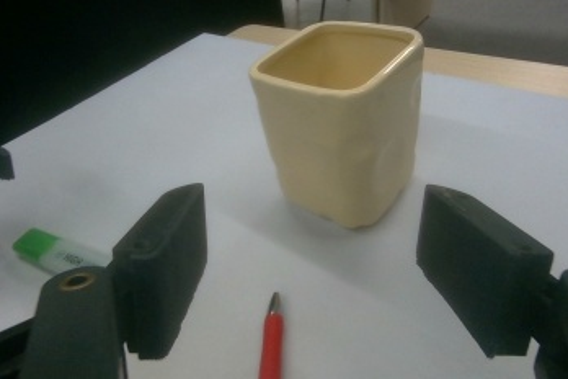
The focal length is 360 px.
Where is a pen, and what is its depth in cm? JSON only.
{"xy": [271, 343], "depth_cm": 19.4}
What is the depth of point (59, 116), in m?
0.472
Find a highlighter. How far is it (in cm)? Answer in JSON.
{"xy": [51, 252], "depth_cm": 27.4}
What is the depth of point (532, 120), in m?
0.298
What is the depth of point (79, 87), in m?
0.906
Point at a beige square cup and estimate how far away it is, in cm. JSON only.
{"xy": [337, 79], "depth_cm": 26.3}
